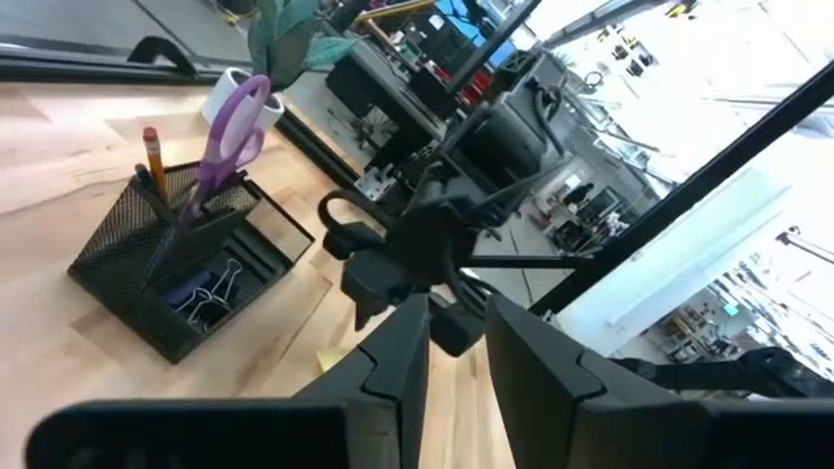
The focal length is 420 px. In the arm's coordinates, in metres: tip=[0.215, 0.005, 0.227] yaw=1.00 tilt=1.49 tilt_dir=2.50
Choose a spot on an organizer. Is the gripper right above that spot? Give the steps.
Organizer: at (151, 255)
Spot straight below the gripper: below the picture
Gap right in the picture ≈ -0.098 m
Gap up in the picture ≈ 0.186 m
Picture right, in the arm's axes = (cos(yaw), sin(yaw)) = (cos(1.00), sin(1.00)) = (0.540, 0.841)
Picture up, in the arm's axes = (-sin(yaw), cos(yaw)) = (-0.841, 0.540)
Move = gap right * picture right + gap up * picture up = -0.098 * (0.540, 0.841) + 0.186 * (-0.841, 0.540) = (-0.209, 0.018) m
Goal = tip + move = (0.215, 0.005) + (-0.209, 0.018) = (0.006, 0.023) m
Length of the move = sqrt((-0.209)^2 + 0.018^2) = 0.210 m
Lined up (within 0.02 m)? 0.210 >= 0.02, so no
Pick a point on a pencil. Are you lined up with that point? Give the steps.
Pencil: at (149, 136)
Spot straight below the gripper: below the picture
Gap right in the picture ≈ -0.132 m
Gap up in the picture ≈ 0.154 m
Picture right, in the arm's axes = (cos(yaw), sin(yaw)) = (cos(1.00), sin(1.00)) = (0.540, 0.841)
Picture up, in the arm's axes = (-sin(yaw), cos(yaw)) = (-0.841, 0.540)
Move = gap right * picture right + gap up * picture up = -0.132 * (0.540, 0.841) + 0.154 * (-0.841, 0.540) = (-0.201, -0.028) m
Goal = tip + move = (0.215, 0.005) + (-0.201, -0.028) = (0.014, -0.023) m
Length of the move = sqrt((-0.201)^2 + (-0.028)^2) = 0.203 m
Lined up (within 0.02 m)? 0.203 >= 0.02, so no
